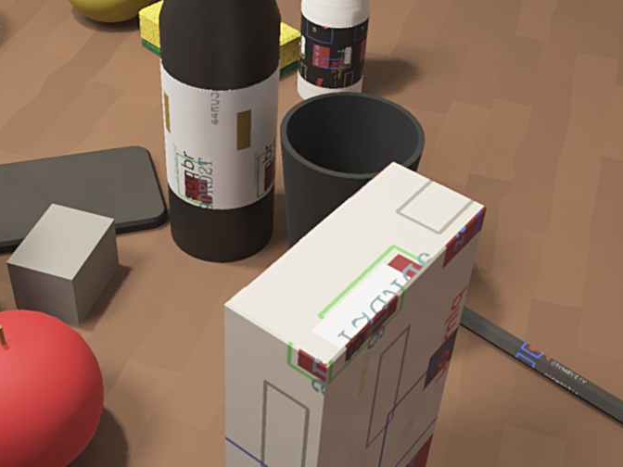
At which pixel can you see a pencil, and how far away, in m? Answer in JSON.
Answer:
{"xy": [553, 371], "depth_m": 0.479}

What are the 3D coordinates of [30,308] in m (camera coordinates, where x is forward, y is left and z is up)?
(0.497, 0.148, -0.039)

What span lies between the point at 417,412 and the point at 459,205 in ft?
0.31

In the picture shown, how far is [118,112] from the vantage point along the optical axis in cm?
63.6

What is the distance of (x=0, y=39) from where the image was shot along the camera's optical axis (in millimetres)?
696

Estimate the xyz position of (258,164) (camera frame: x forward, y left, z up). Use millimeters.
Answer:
(498, 28, 36)

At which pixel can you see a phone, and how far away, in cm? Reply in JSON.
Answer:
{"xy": [67, 181], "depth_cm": 56.8}

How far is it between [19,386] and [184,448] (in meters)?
0.09

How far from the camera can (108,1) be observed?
685 millimetres

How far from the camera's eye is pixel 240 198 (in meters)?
0.51

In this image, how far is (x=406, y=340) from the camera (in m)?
0.32

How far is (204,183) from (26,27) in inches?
11.62

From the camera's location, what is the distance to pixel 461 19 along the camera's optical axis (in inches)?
29.58

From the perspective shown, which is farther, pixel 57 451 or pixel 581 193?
pixel 581 193

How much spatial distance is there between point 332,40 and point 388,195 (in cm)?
31.3

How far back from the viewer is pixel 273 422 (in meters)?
0.30

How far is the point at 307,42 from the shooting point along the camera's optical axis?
62.9 centimetres

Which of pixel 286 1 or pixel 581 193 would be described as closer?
pixel 581 193

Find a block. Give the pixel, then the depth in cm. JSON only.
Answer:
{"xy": [64, 263], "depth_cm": 48.0}
